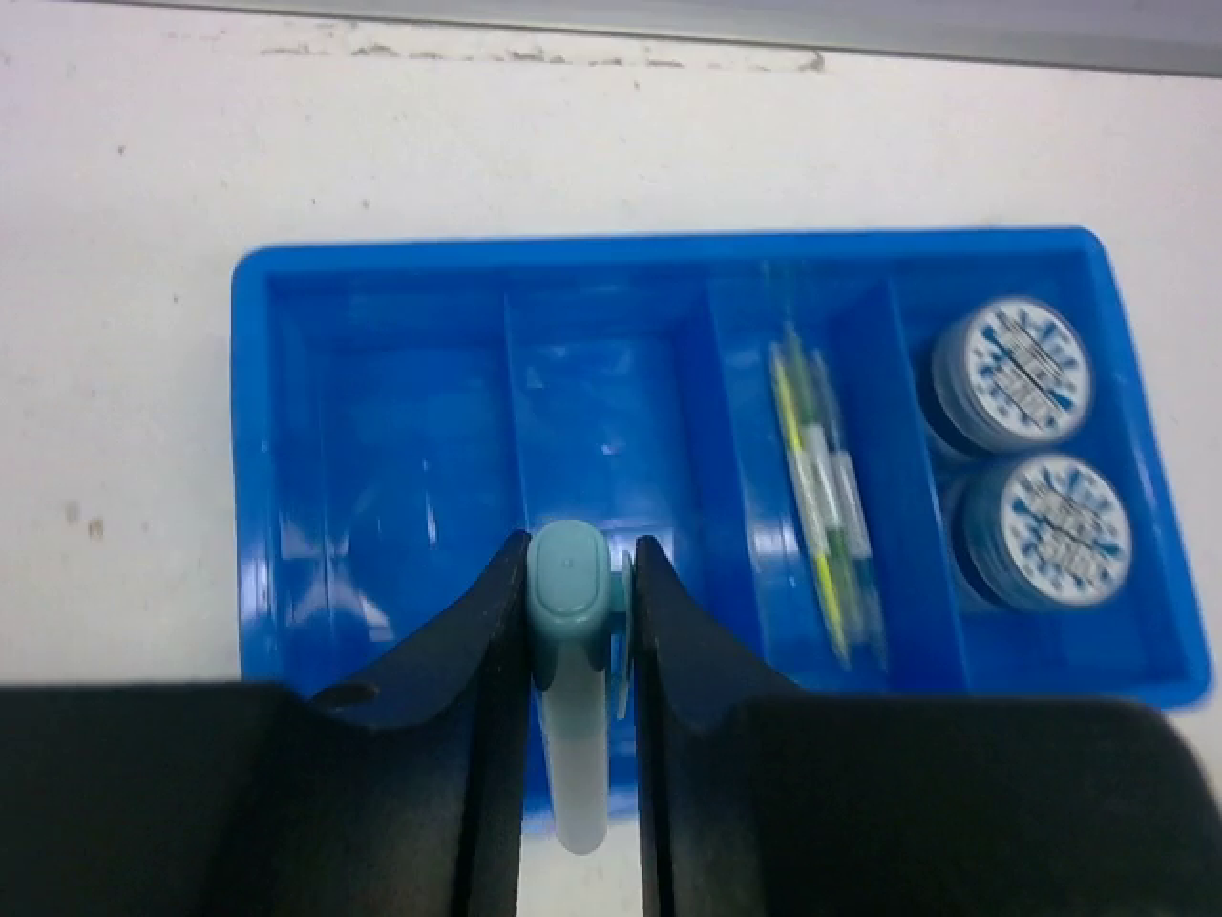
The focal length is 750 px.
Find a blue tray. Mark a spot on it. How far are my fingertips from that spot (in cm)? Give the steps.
Where the fingertips would meet: pixel (581, 587), depth ≈ 14.8 cm
Blue tray: pixel (443, 396), depth ≈ 32.8 cm
Forward = object depth - fingertip depth = 32.8 - 14.8 = 18.0 cm
Right of the fingertips ≈ -7.1 cm
Down from the fingertips ≈ -5.4 cm
Total distance = sqrt(forward^2 + right^2 + down^2) = sqrt(18.0^2 + (-7.1)^2 + (-5.4)^2) = 20.1 cm
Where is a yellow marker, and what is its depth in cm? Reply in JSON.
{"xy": [799, 469], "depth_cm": 34.4}
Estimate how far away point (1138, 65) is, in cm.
46.0
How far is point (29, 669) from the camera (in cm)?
28.2
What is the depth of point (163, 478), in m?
0.304
